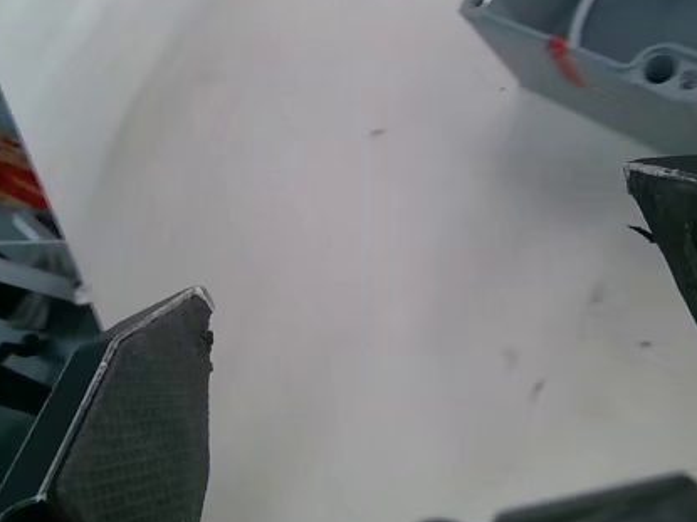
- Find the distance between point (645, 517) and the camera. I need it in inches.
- 1.8 inches, roughly.
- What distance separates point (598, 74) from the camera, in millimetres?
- The camera is 147 millimetres from point (598, 74).
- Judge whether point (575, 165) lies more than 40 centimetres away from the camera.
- No.
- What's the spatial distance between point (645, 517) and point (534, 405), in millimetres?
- That's roughly 125 millimetres.
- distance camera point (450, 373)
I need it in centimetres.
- About 17.8 centimetres.
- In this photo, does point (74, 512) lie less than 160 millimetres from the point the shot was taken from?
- Yes.
